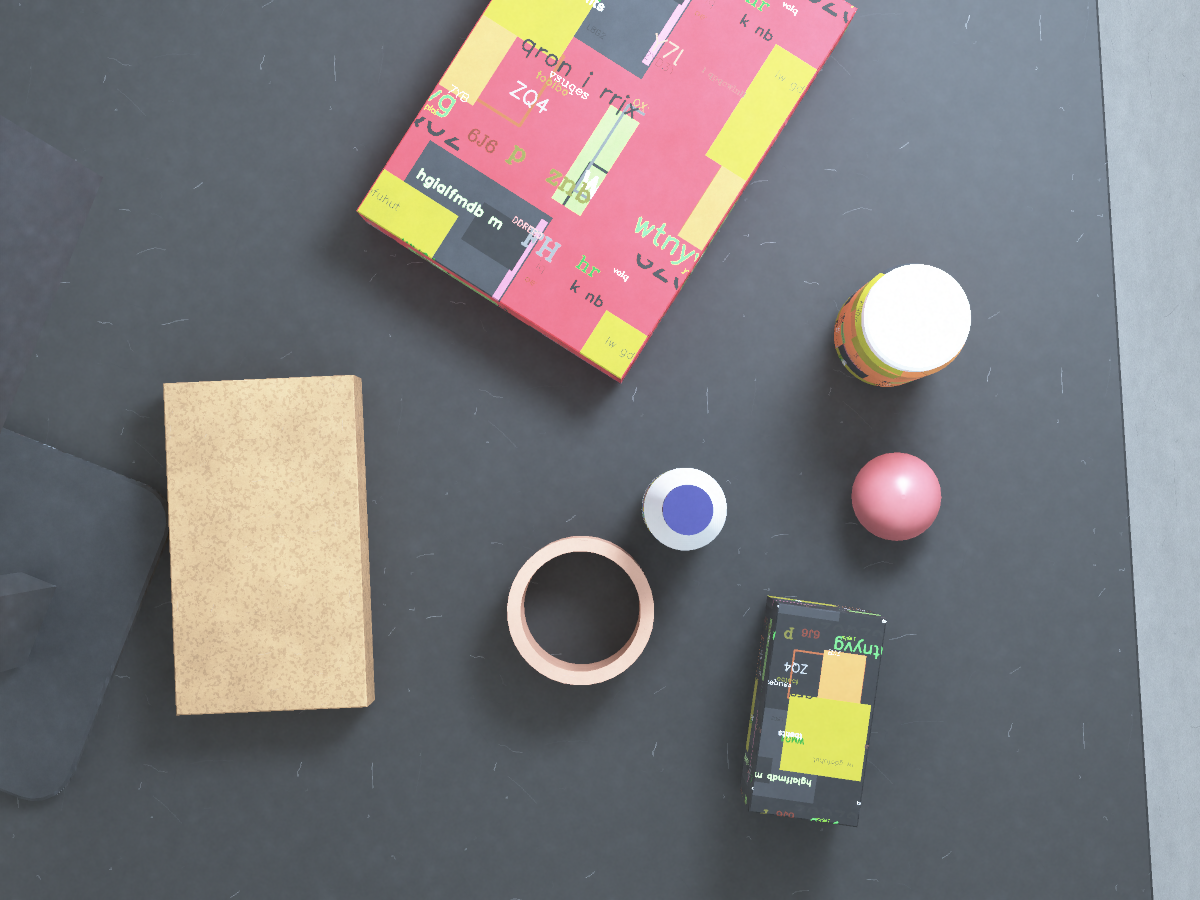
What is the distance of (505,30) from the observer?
1141mm

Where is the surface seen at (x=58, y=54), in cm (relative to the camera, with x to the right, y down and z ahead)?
(-35.9, -26.2, 119.6)

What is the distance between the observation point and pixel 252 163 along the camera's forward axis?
46.99 inches

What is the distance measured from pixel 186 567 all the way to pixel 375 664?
0.14 metres

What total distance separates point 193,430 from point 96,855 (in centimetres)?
29.0

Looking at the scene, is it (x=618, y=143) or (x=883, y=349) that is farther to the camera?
(x=618, y=143)

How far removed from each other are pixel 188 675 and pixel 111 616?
7.4cm

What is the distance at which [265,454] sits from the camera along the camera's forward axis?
115.0cm

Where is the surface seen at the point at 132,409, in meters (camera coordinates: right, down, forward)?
(-0.308, -0.027, 1.191)

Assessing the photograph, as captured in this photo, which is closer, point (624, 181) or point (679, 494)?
point (679, 494)

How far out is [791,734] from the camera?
110.7cm

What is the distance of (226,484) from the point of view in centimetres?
115.0

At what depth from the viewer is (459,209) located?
113.9 cm

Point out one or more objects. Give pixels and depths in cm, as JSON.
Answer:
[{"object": "ball", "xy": [896, 496], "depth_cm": 113.0}, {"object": "box", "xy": [268, 545], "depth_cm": 114.9}]

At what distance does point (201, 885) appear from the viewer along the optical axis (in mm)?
1184

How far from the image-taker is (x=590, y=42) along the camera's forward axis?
1.14 meters

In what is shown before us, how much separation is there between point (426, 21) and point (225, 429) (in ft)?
0.99
